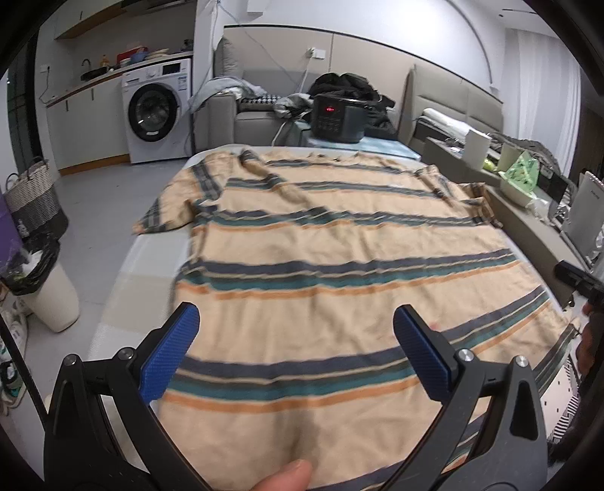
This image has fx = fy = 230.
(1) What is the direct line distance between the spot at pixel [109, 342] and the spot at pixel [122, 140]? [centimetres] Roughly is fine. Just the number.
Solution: 241
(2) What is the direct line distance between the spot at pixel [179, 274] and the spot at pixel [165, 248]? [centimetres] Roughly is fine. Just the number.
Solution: 7
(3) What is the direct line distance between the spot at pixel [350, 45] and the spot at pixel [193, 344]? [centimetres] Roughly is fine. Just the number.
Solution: 267
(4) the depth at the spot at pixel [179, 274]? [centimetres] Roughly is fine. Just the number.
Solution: 22
